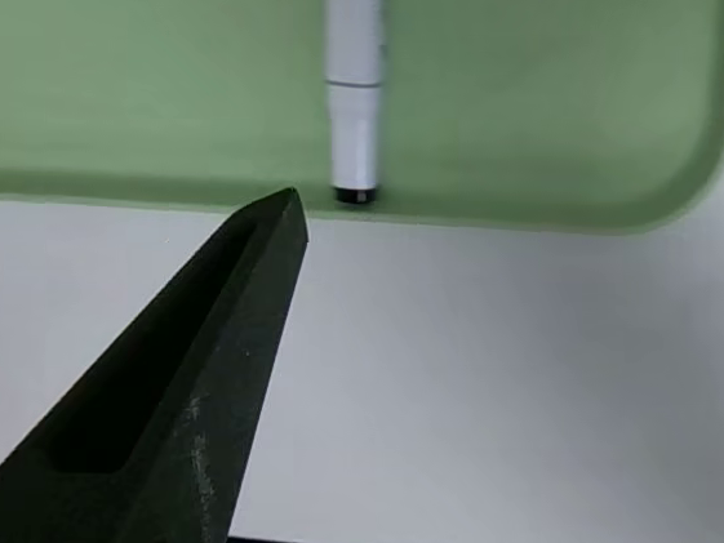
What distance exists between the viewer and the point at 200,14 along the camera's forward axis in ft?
0.88

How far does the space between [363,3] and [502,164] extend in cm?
6.2

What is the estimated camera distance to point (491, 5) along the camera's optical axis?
0.24 metres

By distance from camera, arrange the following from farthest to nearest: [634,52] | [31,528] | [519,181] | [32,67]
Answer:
[32,67] > [519,181] > [634,52] > [31,528]

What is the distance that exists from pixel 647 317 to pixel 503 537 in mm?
98

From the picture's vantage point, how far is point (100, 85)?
287mm

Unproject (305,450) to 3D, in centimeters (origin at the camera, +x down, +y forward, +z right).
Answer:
(6.4, 31.1, -1.8)

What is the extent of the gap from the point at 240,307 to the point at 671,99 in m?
0.17

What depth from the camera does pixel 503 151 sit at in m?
0.25

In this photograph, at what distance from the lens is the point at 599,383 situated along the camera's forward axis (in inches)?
10.64

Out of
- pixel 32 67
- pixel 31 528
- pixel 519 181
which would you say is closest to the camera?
pixel 31 528

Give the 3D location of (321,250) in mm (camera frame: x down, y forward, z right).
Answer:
(-7, 285, -11)

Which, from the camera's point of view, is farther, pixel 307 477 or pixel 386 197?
pixel 307 477

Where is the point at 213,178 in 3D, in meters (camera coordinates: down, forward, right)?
(-0.030, 0.285, -0.045)

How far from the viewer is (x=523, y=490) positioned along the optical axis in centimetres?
29.1

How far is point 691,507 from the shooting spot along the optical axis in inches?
10.73

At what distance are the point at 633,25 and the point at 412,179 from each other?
82 mm

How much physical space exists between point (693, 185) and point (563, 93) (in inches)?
1.90

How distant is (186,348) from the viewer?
0.338ft

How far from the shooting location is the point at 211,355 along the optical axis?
0.10m

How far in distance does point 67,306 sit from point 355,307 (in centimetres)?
10.3

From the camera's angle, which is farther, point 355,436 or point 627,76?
point 355,436

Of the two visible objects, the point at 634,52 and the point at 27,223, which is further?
the point at 27,223
